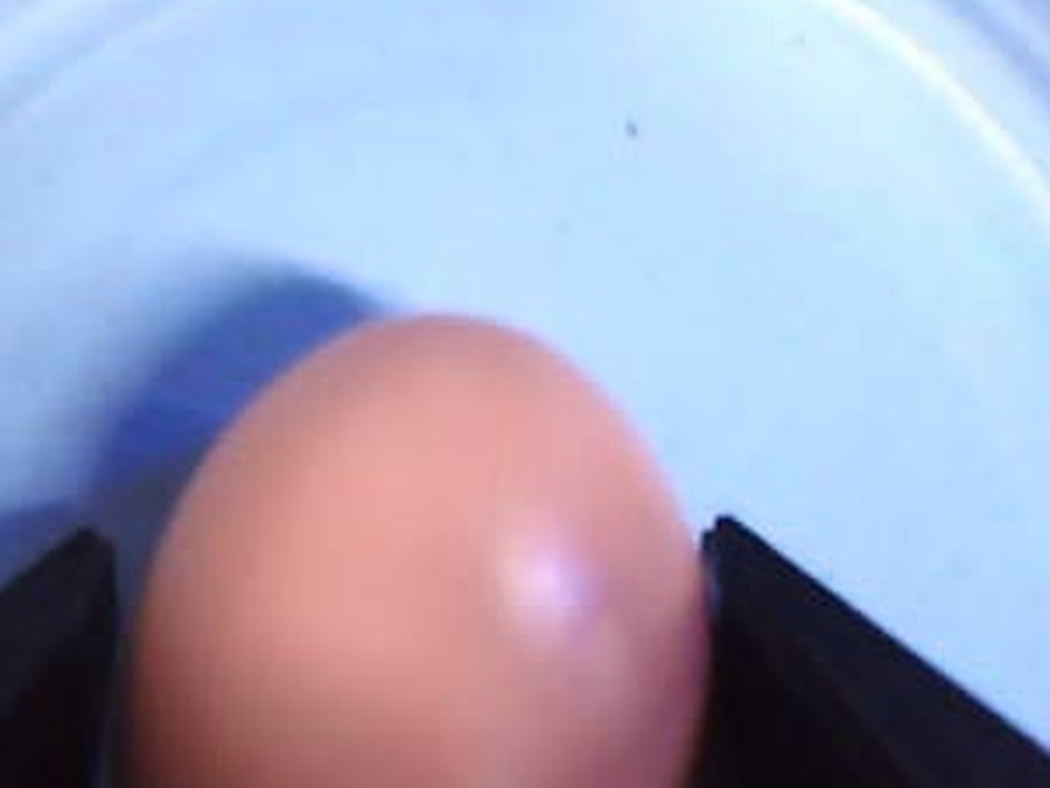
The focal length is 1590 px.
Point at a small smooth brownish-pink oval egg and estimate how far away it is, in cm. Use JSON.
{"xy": [418, 663], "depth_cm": 9.5}
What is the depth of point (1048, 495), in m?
0.161
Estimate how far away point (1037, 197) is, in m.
0.167
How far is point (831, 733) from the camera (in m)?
0.094
